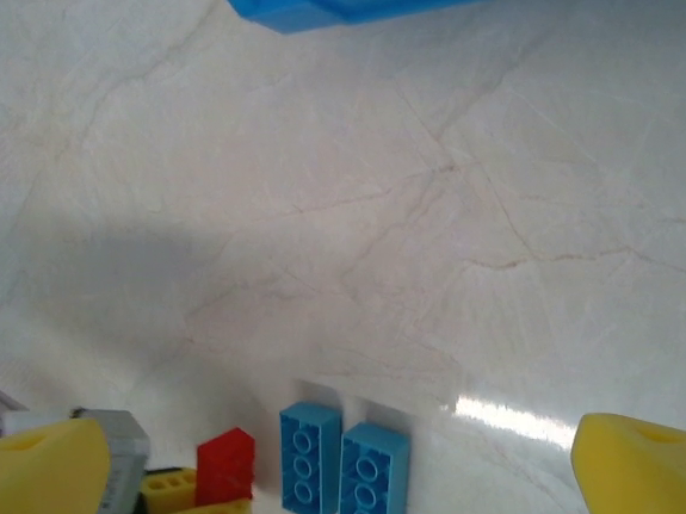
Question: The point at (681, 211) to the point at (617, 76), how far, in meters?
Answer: 0.058

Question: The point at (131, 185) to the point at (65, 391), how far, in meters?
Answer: 0.261

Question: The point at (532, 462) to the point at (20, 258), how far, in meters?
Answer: 0.549

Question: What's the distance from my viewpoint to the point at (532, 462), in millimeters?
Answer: 220

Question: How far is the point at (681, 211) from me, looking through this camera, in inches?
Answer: 7.1

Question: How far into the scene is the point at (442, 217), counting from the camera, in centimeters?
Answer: 23.3

